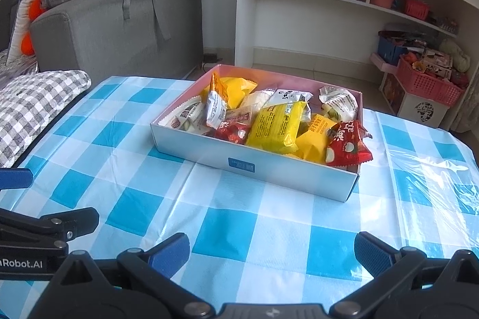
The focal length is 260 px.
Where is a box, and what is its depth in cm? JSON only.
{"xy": [425, 111], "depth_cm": 94.3}
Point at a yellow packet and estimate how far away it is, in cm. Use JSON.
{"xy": [274, 128], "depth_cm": 26.6}
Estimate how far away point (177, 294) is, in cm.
6.1
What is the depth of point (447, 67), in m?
0.740
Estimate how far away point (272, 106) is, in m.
0.292
